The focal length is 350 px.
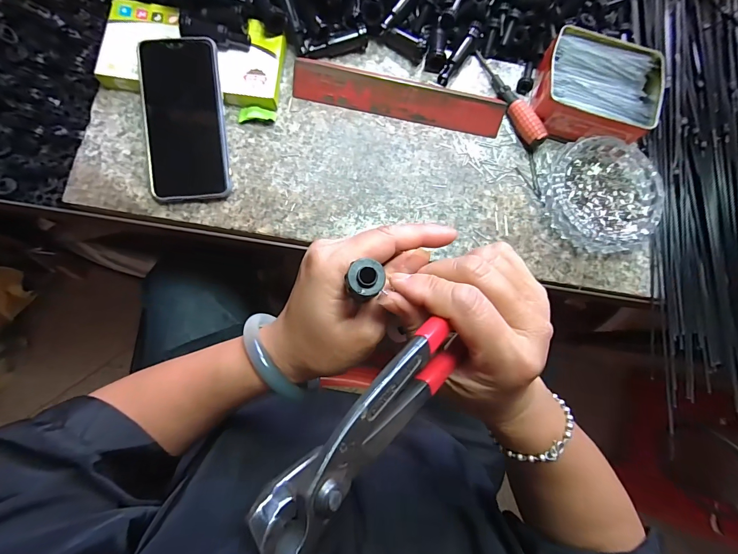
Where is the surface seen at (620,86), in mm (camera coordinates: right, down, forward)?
(279, -211, 388)

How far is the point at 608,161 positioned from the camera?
0.39m

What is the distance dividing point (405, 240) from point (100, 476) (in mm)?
234

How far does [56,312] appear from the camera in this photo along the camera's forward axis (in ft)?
3.42

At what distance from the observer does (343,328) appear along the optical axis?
0.19m

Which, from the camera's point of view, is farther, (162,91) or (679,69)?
(679,69)

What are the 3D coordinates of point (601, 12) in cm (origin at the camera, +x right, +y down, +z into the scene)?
(26.2, -29.9, 39.4)

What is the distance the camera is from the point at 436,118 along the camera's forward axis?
390 millimetres

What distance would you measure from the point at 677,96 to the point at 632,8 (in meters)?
0.12

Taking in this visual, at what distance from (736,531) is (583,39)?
119.1 centimetres

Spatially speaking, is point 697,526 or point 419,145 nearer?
point 419,145

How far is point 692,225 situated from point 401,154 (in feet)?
1.12

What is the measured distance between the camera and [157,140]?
1.135ft

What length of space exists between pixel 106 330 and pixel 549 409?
1334 millimetres

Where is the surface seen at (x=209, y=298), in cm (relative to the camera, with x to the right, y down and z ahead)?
(-20.8, 2.7, 45.8)

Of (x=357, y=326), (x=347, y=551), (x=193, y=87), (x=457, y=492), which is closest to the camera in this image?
(x=357, y=326)

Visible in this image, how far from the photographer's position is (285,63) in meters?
0.40

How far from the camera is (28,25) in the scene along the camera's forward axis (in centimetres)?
37.1

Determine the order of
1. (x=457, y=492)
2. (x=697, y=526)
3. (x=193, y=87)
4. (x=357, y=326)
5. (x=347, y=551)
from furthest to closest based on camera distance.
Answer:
(x=697, y=526), (x=193, y=87), (x=457, y=492), (x=347, y=551), (x=357, y=326)

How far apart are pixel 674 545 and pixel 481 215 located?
1413mm

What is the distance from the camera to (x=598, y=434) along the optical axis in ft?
3.71

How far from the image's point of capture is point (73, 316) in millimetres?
1072

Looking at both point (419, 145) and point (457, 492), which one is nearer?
point (457, 492)
